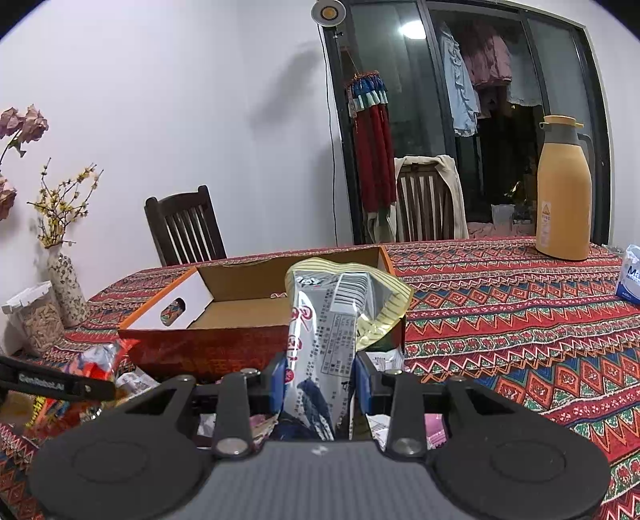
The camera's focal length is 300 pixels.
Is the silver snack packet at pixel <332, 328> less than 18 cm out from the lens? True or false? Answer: true
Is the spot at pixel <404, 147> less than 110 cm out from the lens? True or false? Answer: false
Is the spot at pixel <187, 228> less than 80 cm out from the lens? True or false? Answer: false
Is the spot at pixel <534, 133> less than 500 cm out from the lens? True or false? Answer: true
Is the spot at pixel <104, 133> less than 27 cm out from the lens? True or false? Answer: false
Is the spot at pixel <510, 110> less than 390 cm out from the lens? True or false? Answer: true
